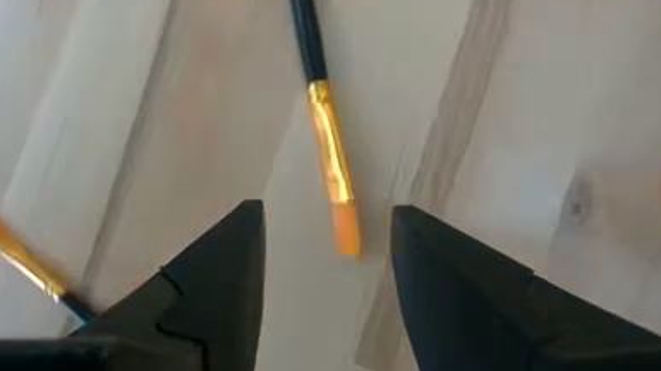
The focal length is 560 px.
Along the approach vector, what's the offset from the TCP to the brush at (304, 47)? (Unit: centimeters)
8.2
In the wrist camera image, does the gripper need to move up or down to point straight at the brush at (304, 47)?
up
